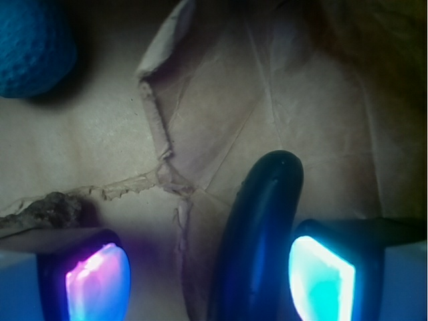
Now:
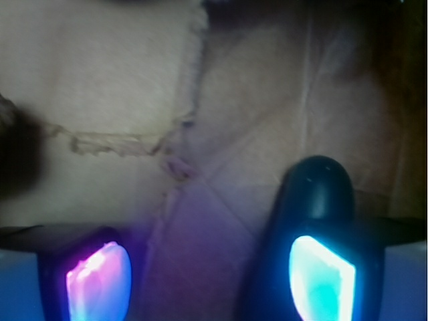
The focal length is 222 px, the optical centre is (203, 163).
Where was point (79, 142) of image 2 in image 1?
[106, 192]
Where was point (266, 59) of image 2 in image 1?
[221, 80]
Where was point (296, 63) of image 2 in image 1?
[248, 72]
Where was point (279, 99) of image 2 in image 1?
[244, 107]
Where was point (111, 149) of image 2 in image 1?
[129, 190]
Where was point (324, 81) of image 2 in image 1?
[279, 76]
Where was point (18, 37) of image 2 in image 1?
[45, 134]
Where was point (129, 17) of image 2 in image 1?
[112, 93]
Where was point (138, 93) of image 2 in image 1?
[135, 144]
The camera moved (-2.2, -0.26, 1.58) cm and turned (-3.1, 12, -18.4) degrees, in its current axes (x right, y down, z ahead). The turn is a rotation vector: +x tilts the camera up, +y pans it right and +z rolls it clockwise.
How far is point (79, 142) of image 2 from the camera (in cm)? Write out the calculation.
Match in image 1: (106, 192)
Lens distortion: small
Without the rotation = (106, 192) rotated by (3.1, -12, 18.4) degrees = (42, 139)
Shift in x = 42 − 79 = -37 px
Pixels from centre = 42 − 203 = -161 px
Depth = (focal length × move right − pixels from centre × move ahead) ÷ shift = (222 × (-2.2) − (-161) × 1.58) ÷ (-37) = (-488.4 − (-254.38)) ÷ (-37) = -234.02 ÷ (-37) = 6.3 cm
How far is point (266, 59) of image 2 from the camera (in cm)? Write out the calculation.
Match in image 1: (221, 80)
Lens distortion: small
Without the rotation = (221, 80) rotated by (3.1, -12, 18.4) degrees = (203, 70)
Shift in x = 203 − 266 = -63 px
Pixels from centre = 203 − 203 = 0 px
Depth = (focal length × move right − pixels from centre × move ahead) ÷ shift = (222 × (-2.2) − 0 × 1.58) ÷ (-63) = (-488.4 − 0) ÷ (-63) = -488.4 ÷ (-63) = 7.8 cm
